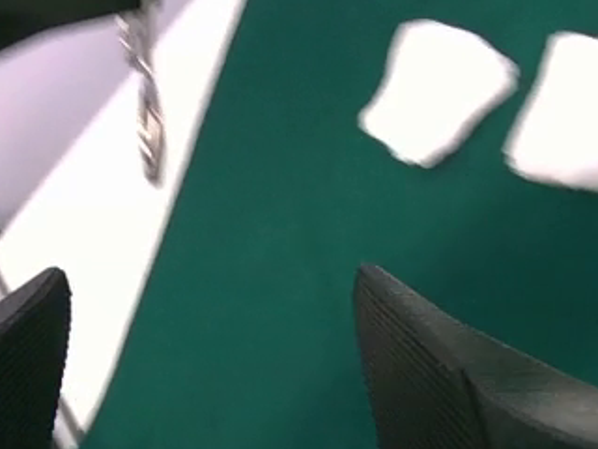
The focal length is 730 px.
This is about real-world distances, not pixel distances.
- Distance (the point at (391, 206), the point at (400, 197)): 0.7 centimeters
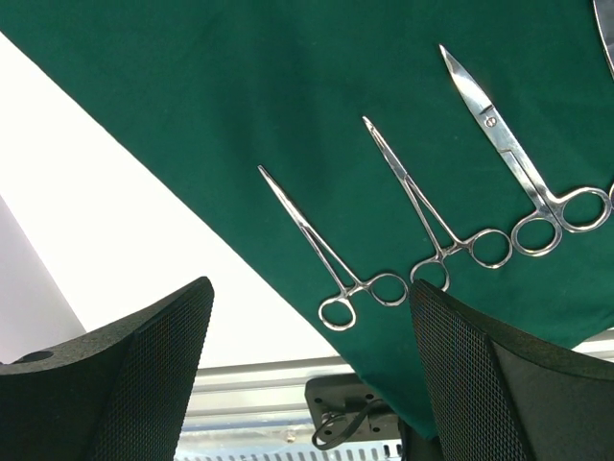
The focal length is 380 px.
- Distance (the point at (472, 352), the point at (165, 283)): 22.5 centimeters
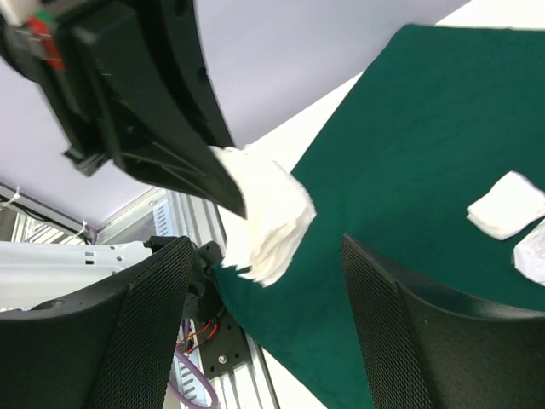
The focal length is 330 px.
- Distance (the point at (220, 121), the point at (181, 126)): 2.3 centimeters
